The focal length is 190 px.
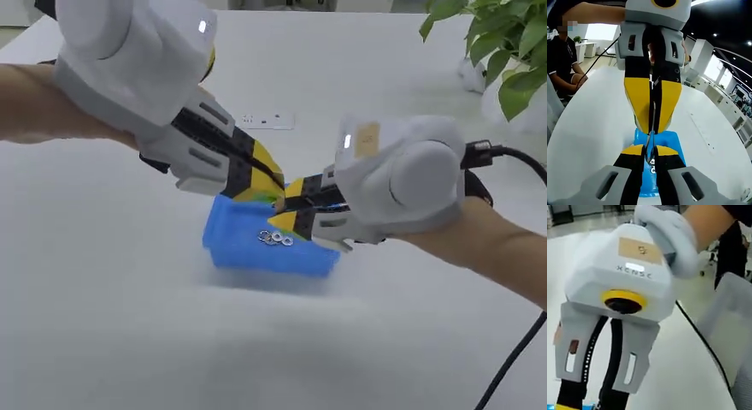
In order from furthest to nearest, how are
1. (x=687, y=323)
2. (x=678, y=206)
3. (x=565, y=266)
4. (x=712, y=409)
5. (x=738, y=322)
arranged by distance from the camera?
(x=678, y=206) > (x=565, y=266) > (x=687, y=323) > (x=738, y=322) > (x=712, y=409)

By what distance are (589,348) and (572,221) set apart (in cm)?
639.4

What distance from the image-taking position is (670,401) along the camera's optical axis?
29.1 cm

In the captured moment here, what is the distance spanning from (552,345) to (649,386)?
9.32 inches

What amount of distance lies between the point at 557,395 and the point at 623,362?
22.0cm

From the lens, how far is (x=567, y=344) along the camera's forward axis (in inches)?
5.31

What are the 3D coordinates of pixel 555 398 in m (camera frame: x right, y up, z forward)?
(-0.159, -0.161, 0.268)

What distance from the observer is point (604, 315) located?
14.7 centimetres

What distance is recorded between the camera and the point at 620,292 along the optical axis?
0.326 ft

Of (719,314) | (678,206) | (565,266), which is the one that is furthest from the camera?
(678,206)

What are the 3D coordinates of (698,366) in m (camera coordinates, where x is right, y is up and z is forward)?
(0.105, -0.112, 0.358)

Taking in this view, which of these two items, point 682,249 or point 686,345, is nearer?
point 682,249

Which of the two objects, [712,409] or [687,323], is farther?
[687,323]

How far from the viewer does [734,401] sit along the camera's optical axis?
1.089 ft

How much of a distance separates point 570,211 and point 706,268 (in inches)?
187.92

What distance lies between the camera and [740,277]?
0.371 meters

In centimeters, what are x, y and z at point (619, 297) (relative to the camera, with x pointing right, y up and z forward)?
(-1.7, 0.6, 10.1)

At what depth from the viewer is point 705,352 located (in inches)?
15.27

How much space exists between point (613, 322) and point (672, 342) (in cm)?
27.5

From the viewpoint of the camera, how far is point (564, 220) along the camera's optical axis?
521.6 cm

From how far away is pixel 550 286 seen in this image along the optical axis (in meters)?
0.616

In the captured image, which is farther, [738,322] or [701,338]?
[701,338]

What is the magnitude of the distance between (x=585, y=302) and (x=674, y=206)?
553.0 centimetres
